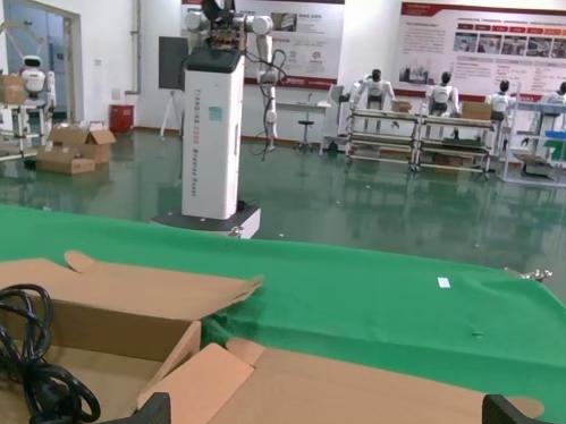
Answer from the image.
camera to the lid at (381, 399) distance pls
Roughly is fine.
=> Maybe 40 cm.
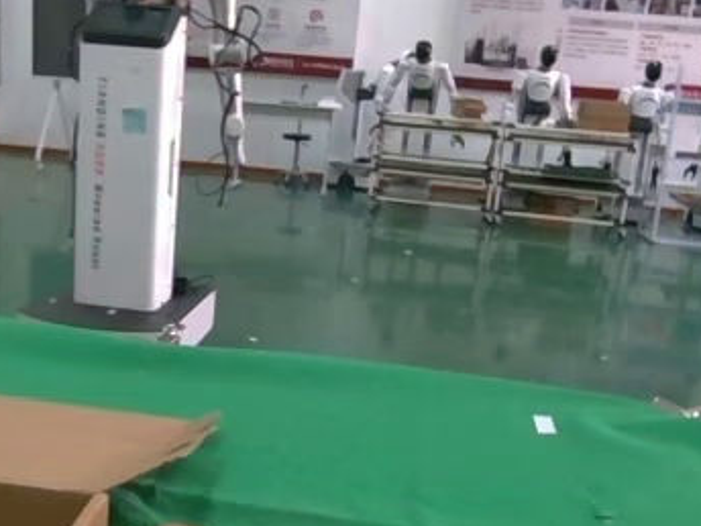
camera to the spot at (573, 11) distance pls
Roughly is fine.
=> Maybe 663 cm.
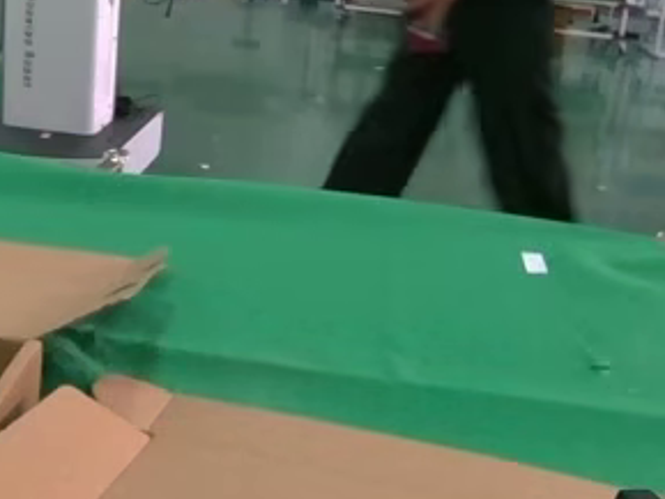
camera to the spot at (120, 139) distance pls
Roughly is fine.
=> Maybe 255 cm.
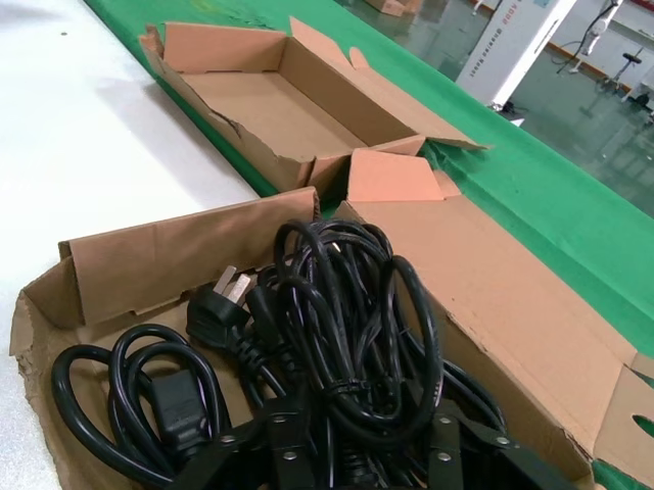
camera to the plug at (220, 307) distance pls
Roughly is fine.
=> Maybe 23 cm.
